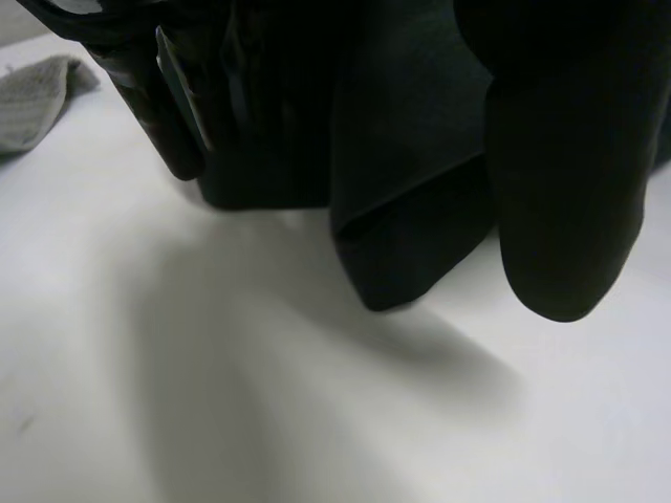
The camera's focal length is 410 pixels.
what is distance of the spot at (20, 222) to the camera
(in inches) about 8.4 inches
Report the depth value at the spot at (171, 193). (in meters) about 0.223 meters
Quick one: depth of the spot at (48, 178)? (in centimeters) about 24.5 centimeters
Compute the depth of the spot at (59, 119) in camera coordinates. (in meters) about 0.300 meters
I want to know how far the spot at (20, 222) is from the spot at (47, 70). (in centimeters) about 17.0 centimeters
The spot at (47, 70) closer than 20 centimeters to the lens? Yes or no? no
